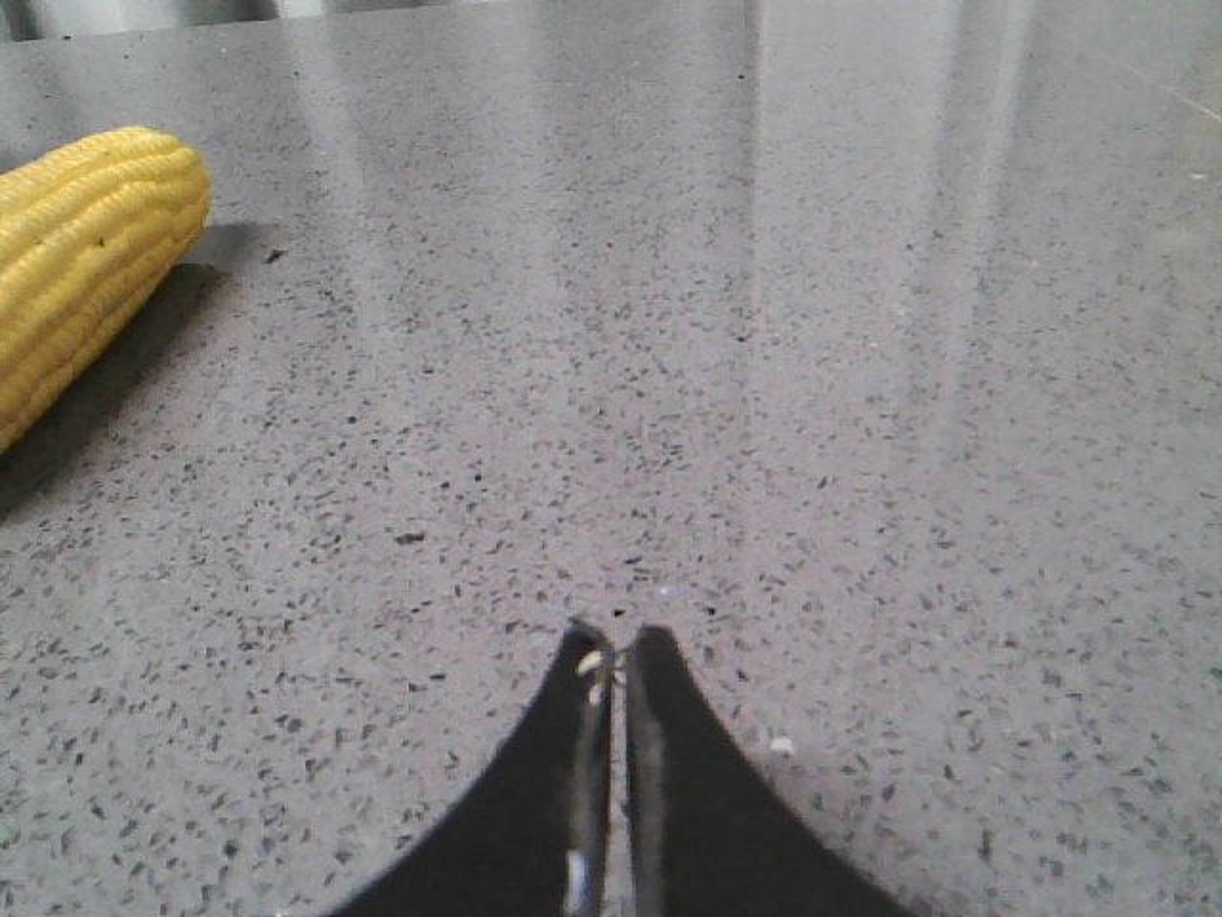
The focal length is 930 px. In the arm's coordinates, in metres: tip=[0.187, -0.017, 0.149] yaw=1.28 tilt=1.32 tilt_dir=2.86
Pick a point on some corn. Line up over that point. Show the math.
Corn: at (100, 214)
Where the gripper would land: (641, 861)
Error right in the picture ≈ -0.134 m
Error up in the picture ≈ 0.166 m
Picture right, in the arm's axes = (cos(yaw), sin(yaw)) = (cos(1.28), sin(1.28)) = (0.287, 0.958)
Picture up, in the arm's axes = (-sin(yaw), cos(yaw)) = (-0.958, 0.287)
Move = error right * picture right + error up * picture up = -0.134 * (0.287, 0.958) + 0.166 * (-0.958, 0.287) = (-0.197, -0.081) m
New position = tip + move = (0.187, -0.017) + (-0.197, -0.081) = (-0.010, -0.098) m
Distance to move = sqrt((-0.197)^2 + (-0.081)^2) = 0.213 m
Lined up before the move (within 0.02 m)? 0.213 >= 0.02, so no
